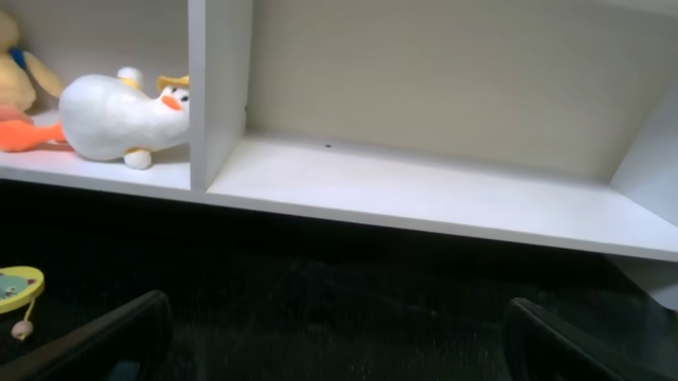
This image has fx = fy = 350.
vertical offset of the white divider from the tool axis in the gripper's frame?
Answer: up by 0.4 cm
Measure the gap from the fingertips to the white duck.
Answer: 28.3 cm
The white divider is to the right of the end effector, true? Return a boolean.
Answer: false
